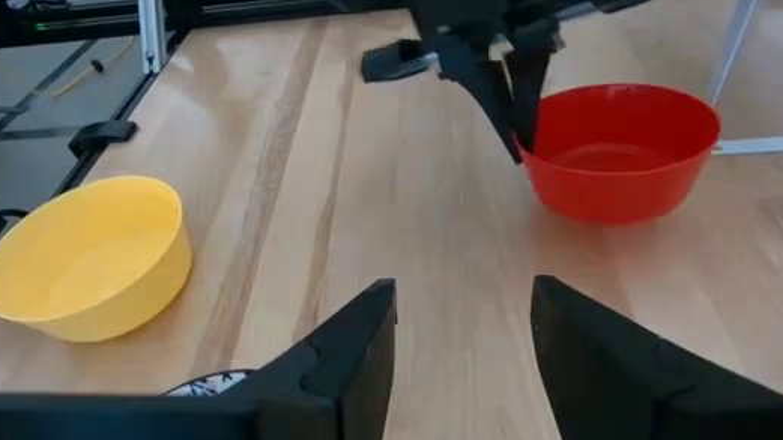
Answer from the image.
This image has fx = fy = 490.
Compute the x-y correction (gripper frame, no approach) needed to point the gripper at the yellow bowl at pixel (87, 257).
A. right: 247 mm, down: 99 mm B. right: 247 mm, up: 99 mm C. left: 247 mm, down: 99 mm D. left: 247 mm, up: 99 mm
C
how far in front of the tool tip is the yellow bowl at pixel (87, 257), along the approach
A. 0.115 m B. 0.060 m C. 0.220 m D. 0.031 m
C
